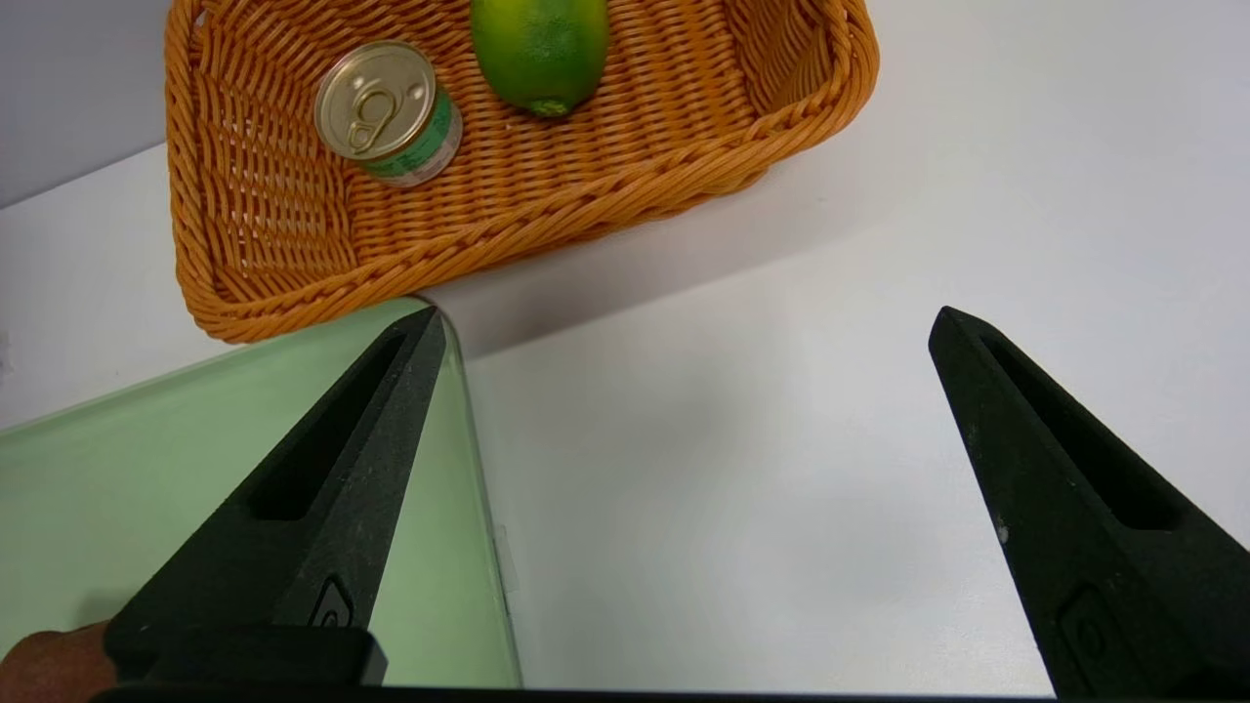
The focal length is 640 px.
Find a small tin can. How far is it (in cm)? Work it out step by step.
Position in the image: (388, 115)
Endpoints: (329, 71), (455, 151)
Size in the image = √((455 − 329)² + (151 − 71)²) = 149 px
Physical size ≈ 7.3 cm
Distance from the camera = focal length × physical size / size in the image = 640 × 7.3 / 149 = 31.4 cm
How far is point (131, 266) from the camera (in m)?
0.399
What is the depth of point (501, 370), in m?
0.326
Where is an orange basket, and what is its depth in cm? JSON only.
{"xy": [739, 76], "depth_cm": 31.5}
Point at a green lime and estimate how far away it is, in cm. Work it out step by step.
Position in the image: (540, 37)
Endpoints: (478, 58), (605, 58)
Size in the image = 605 − 478 = 127 px
Physical size ≈ 5.9 cm
Distance from the camera = focal length × physical size / size in the image = 640 × 5.9 / 127 = 29.7 cm
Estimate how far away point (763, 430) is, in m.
0.289
